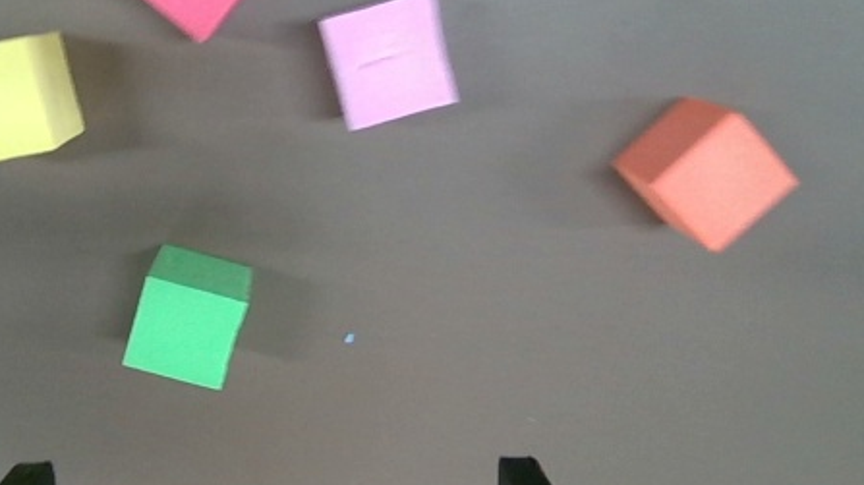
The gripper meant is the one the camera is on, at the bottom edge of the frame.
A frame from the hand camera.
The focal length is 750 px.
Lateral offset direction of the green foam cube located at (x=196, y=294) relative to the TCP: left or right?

Left, judging by the image.

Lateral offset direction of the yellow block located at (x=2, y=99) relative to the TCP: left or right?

Left, judging by the image.

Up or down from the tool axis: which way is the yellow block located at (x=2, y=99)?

Go up.

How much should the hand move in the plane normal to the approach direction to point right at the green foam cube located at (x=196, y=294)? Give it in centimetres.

Go 6.3cm left and 2.7cm down.

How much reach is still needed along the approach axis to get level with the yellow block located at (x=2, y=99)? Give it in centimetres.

Looks like 25.2cm.

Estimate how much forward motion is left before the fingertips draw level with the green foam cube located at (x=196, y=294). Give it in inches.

The green foam cube located at (x=196, y=294): 10.7in.

